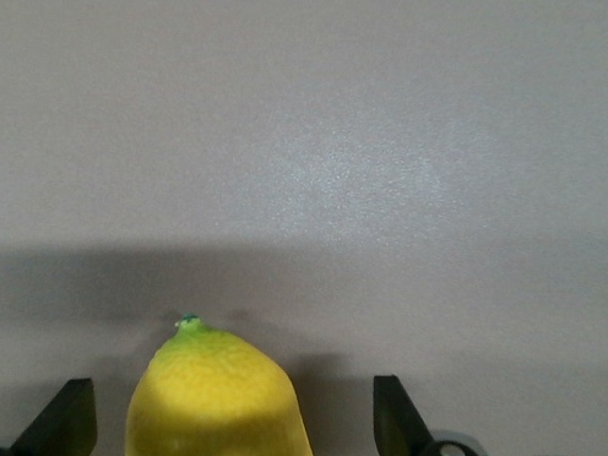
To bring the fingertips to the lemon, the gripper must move 0 inches left, 0 inches down and 1 inch back.
